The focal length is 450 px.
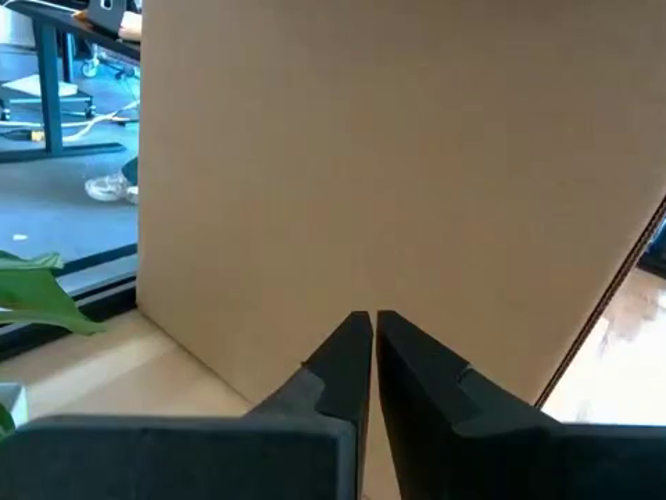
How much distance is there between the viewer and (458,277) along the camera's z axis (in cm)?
17.6

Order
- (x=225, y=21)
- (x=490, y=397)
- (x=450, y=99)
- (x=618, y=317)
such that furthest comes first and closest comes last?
(x=618, y=317) → (x=225, y=21) → (x=450, y=99) → (x=490, y=397)

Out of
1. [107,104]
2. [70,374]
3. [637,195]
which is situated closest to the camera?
[637,195]

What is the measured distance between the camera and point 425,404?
0.224ft

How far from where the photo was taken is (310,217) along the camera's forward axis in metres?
0.210

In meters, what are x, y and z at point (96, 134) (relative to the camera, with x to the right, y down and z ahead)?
(-1.271, -0.623, 2.406)

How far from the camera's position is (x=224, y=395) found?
0.276m

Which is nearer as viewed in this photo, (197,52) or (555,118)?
(555,118)

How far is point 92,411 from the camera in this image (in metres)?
0.247

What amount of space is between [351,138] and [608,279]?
0.355 ft

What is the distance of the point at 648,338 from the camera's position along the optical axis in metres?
0.426

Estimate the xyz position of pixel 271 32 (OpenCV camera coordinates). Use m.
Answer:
(-0.027, -0.095, 0.196)

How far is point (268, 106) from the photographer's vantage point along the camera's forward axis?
8.14 inches

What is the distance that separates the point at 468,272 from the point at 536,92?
0.221 ft

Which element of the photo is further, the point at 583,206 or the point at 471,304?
the point at 471,304

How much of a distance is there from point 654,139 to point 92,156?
8.000 feet

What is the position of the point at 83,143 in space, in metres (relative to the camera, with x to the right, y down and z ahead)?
(-1.242, -0.530, 2.232)

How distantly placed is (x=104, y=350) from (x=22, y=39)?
2.900m

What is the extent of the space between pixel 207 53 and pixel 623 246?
19.7cm

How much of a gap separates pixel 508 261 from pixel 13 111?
2.833 meters

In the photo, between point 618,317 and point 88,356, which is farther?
point 618,317

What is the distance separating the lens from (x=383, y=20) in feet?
0.549

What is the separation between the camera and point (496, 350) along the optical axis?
0.572 ft
